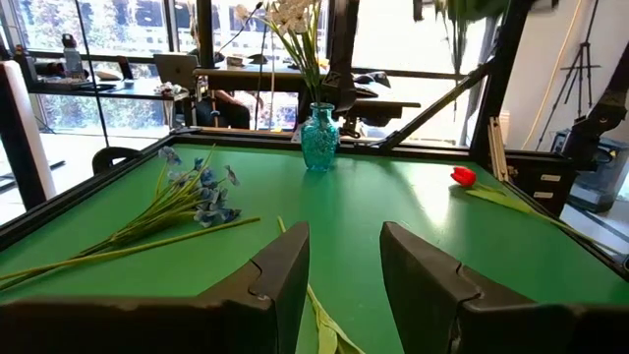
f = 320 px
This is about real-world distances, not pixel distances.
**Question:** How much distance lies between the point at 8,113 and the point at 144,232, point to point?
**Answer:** 1921 mm.

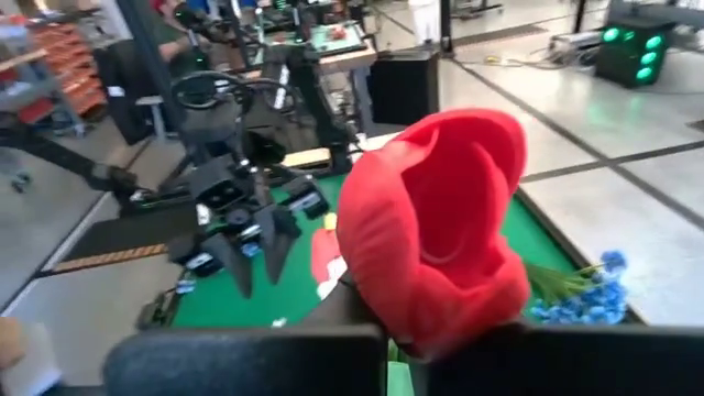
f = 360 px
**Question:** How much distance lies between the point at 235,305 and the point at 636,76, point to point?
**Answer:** 3513 mm.

